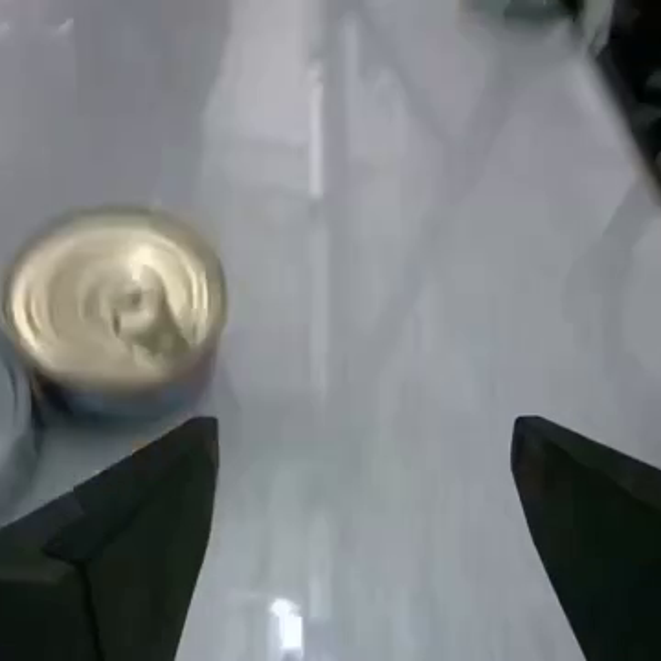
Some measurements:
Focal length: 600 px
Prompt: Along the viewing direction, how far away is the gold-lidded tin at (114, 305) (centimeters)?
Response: Roughly 22.1 cm

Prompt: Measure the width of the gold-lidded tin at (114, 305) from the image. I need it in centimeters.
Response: Roughly 7.8 cm

